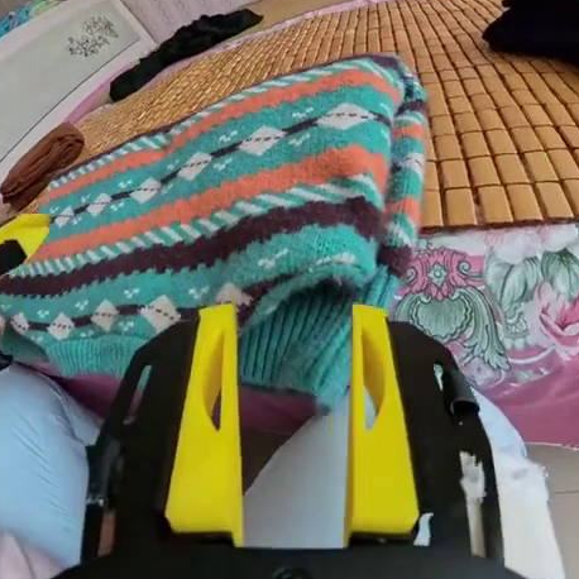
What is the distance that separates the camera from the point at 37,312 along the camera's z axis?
419 mm

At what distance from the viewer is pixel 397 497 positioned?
5.9 centimetres

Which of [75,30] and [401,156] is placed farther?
[75,30]

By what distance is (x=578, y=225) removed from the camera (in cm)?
23.9

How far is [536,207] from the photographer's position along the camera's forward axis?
0.865 feet

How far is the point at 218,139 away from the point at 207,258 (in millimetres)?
159

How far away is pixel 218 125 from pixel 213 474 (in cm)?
41.3

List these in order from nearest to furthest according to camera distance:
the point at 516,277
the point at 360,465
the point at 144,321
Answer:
the point at 360,465 → the point at 516,277 → the point at 144,321

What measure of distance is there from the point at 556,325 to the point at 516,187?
134 millimetres

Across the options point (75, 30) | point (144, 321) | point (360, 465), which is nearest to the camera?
point (360, 465)

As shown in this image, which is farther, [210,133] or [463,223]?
[210,133]

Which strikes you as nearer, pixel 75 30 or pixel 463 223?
pixel 463 223

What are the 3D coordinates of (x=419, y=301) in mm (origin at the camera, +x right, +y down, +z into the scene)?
(105, 9, 275)

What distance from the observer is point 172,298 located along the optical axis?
1.090ft

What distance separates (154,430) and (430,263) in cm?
26.4

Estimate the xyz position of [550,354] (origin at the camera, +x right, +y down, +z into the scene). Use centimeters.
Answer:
(20.7, 4.9, 23.2)

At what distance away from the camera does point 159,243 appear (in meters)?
0.361

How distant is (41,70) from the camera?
1.312 metres

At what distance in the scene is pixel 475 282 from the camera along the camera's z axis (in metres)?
0.261

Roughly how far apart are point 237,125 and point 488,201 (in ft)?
0.915

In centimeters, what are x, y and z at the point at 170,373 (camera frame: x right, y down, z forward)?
(-3.1, 2.1, 8.7)

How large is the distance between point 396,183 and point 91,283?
35.1cm

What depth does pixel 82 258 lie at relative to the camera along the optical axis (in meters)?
0.403
